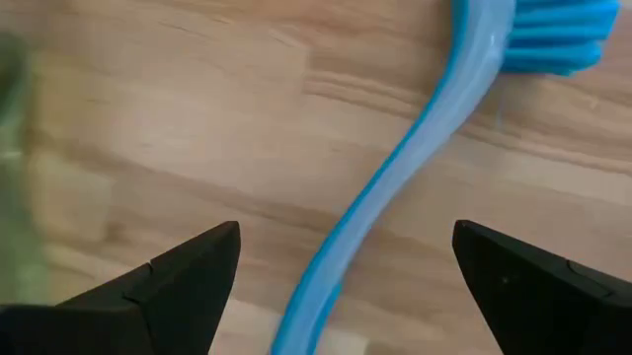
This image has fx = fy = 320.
In the end effector frame, the vertical misalignment between the approach axis and the blue dish brush at pixel (395, 187) is 5 mm up.
The approach depth from the fingertips to the blue dish brush at pixel (395, 187) is about 26 mm.
Relative to my fingers, the blue dish brush at pixel (395, 187) is on my right.
